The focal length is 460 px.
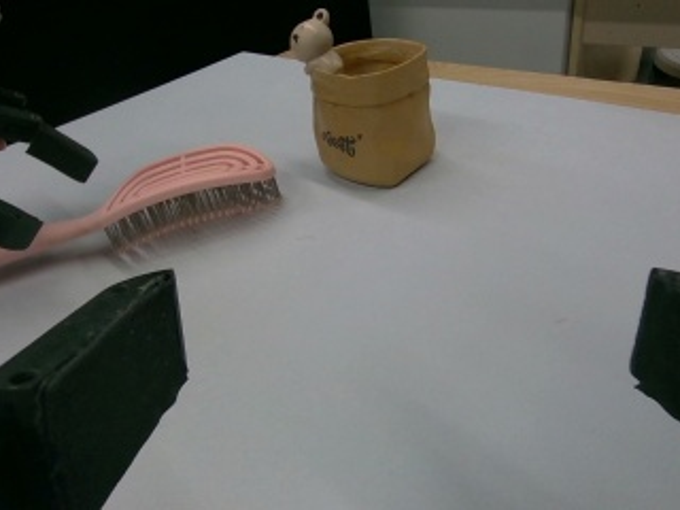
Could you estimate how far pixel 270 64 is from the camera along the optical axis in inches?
23.78

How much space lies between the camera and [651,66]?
1696 millimetres

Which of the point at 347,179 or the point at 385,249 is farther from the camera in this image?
the point at 347,179

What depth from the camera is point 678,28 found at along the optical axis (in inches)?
44.66

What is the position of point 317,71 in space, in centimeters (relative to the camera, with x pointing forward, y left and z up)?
(28.4, 1.3, 11.3)

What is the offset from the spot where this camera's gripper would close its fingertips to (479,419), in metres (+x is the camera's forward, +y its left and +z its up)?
(0.057, -0.037, -0.055)

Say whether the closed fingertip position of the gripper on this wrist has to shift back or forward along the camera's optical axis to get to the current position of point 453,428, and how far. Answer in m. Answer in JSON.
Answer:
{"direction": "forward", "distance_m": 0.057}

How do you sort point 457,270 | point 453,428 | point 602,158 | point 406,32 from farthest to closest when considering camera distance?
1. point 406,32
2. point 602,158
3. point 457,270
4. point 453,428

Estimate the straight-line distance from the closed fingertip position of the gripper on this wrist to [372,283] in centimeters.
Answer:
12.8

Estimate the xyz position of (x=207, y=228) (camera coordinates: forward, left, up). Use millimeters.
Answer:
(315, 88, 18)

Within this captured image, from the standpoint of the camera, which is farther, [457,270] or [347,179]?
[347,179]

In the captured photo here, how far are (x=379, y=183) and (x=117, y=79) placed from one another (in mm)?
1235

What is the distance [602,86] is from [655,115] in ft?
0.368

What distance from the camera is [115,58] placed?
1.258 m

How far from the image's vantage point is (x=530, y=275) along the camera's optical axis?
8.69 inches

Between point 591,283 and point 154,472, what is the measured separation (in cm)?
20.3

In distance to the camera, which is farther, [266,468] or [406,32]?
[406,32]

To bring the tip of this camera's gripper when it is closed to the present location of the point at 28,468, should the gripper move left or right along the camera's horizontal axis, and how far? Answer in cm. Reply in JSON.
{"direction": "left", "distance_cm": 5.4}

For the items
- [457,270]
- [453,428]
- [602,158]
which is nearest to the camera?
[453,428]

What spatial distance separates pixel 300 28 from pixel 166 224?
0.154 metres

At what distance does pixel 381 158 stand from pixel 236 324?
137 millimetres

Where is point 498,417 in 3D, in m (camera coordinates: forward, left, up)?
(0.167, -0.059, -0.060)

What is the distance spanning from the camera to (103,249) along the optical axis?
0.320 meters

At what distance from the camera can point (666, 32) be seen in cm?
115.6

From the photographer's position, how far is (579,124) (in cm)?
32.8

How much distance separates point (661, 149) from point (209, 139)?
36.7cm

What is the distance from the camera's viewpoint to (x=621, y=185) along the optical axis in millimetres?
261
